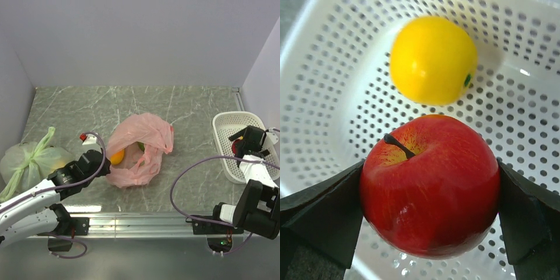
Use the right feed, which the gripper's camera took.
(1) Give me the side offset to the basket near 296,87, measured from the fingertips.
a: 147 mm to the left
b: 147 mm to the right
Solution: a
(2) Find: distance between gripper tips and the red apple near 430,186.
a: 95 mm
b: 49 mm
Solution: b
(3) How far would my fingertips travel in a straight line to get to the yellow fruit near 433,58?
a: 86 mm
b: 154 mm
c: 279 mm
d: 47 mm
Solution: a
(4) Distance from the jaw tips to the basket near 296,87 along the approach axis?
a: 181 mm
b: 112 mm
Solution: b
